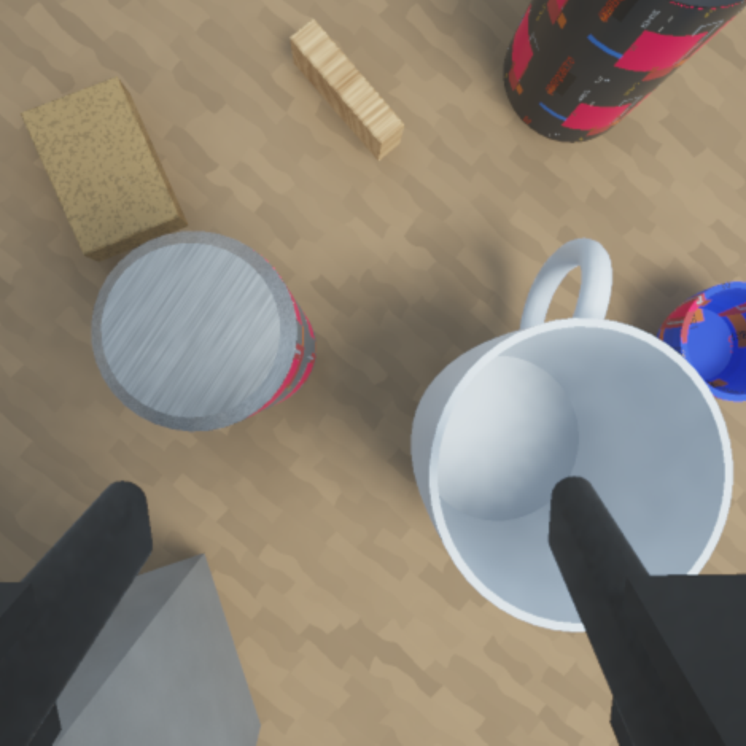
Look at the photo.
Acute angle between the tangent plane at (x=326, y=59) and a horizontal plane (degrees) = 0
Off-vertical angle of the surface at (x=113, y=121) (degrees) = 90
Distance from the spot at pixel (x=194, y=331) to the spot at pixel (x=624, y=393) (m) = 0.17
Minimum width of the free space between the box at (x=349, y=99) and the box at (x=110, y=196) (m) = 0.08
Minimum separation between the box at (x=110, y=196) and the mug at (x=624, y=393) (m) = 0.13
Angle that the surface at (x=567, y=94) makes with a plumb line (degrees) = 0
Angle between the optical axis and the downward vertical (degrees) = 3
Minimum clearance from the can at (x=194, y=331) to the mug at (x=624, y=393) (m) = 0.05
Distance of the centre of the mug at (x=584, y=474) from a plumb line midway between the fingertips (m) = 0.07
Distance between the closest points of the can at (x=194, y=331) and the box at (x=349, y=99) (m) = 0.08
